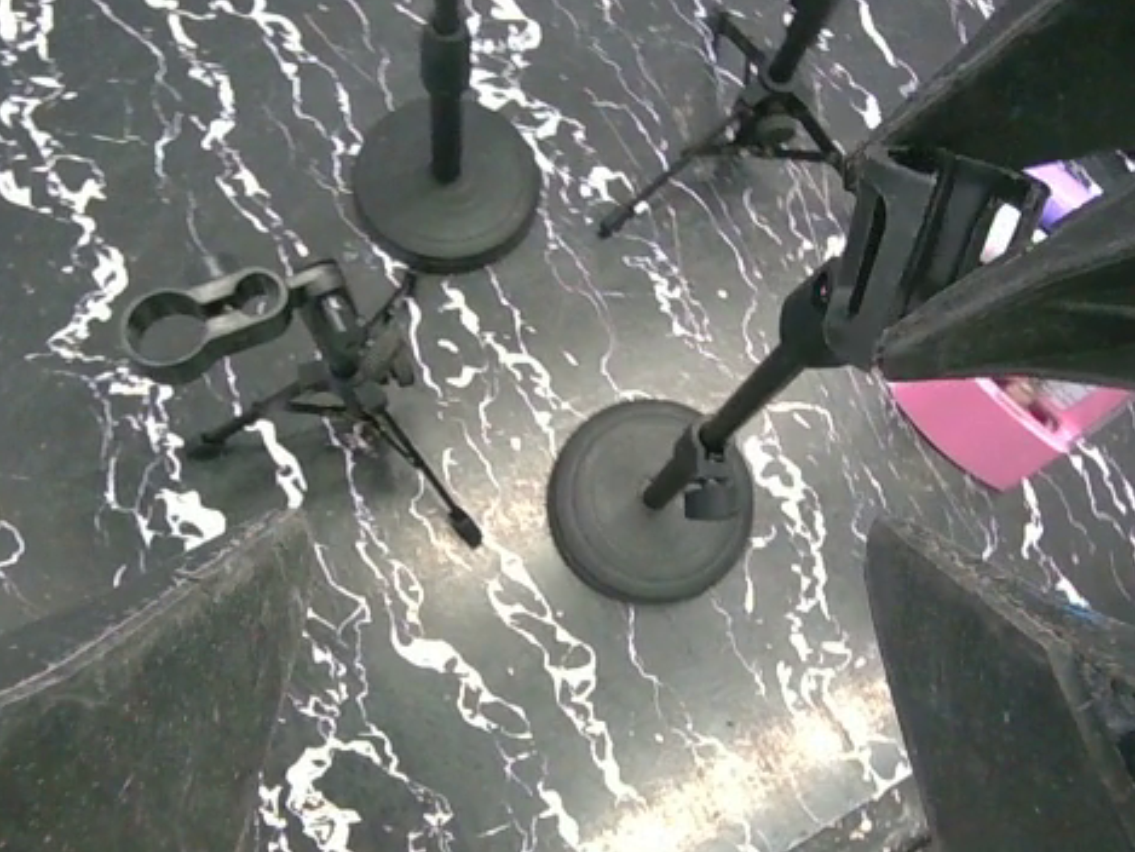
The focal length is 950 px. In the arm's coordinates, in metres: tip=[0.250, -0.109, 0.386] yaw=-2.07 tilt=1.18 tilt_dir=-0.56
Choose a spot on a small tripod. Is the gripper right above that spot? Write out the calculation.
Small tripod: pixel (243, 308)
Going straight down, the gripper lands at: (481, 658)
Offset right in the picture ≈ -0.098 m
Offset up in the picture ≈ 0.108 m
Picture right, in the arm's axes = (cos(yaw), sin(yaw)) = (cos(-2.07), sin(-2.07)) = (-0.479, -0.878)
Picture up, in the arm's axes = (-sin(yaw), cos(yaw)) = (0.878, -0.479)
Move = offset right * picture right + offset up * picture up = -0.098 * (-0.479, -0.878) + 0.108 * (0.878, -0.479) = (0.142, 0.034) m
Goal = tip + move = (0.250, -0.109) + (0.142, 0.034) = (0.392, -0.075) m
Length of the move = sqrt(0.142^2 + 0.034^2) = 0.146 m
Lined up (within 0.02 m)? 0.146 >= 0.02, so no
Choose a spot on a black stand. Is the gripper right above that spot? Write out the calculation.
Black stand: pixel (448, 175)
Going straight down, the gripper lands at: (481, 658)
Offset right in the picture ≈ -0.032 m
Offset up in the picture ≈ 0.263 m
Picture right, in the arm's axes = (cos(yaw), sin(yaw)) = (cos(-2.07), sin(-2.07)) = (-0.479, -0.878)
Picture up, in the arm's axes = (-sin(yaw), cos(yaw)) = (0.878, -0.479)
Move = offset right * picture right + offset up * picture up = -0.032 * (-0.479, -0.878) + 0.263 * (0.878, -0.479) = (0.246, -0.098) m
Goal = tip + move = (0.250, -0.109) + (0.246, -0.098) = (0.496, -0.207) m
Length of the move = sqrt(0.246^2 + (-0.098)^2) = 0.265 m
Lined up (within 0.02 m)? 0.265 >= 0.02, so no
